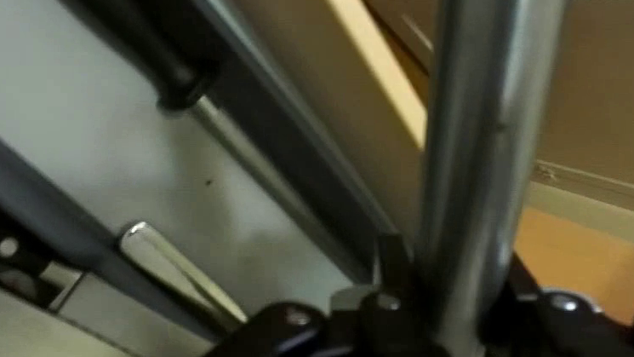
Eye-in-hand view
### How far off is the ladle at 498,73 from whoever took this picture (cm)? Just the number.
11.0

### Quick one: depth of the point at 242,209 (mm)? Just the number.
349

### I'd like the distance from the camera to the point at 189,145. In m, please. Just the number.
0.324

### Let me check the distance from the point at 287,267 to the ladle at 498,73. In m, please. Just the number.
0.277

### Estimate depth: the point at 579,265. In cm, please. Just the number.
38.9

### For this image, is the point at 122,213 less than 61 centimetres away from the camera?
Yes.

